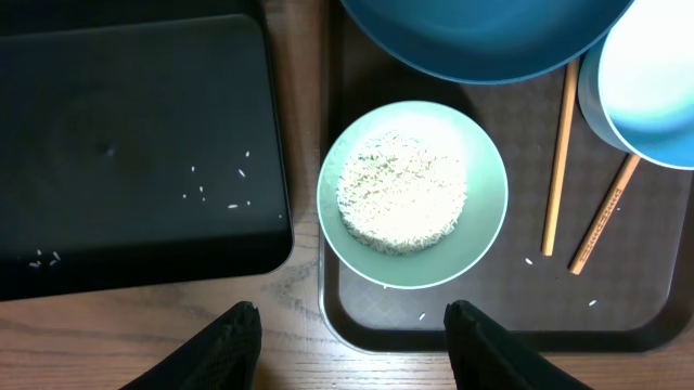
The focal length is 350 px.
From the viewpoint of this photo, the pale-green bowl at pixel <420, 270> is 24.6 cm away.
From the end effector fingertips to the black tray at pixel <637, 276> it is 30.0 cm.
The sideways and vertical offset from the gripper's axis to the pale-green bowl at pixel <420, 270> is 5.0 cm right and 8.3 cm down.
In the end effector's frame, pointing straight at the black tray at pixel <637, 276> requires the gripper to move down.
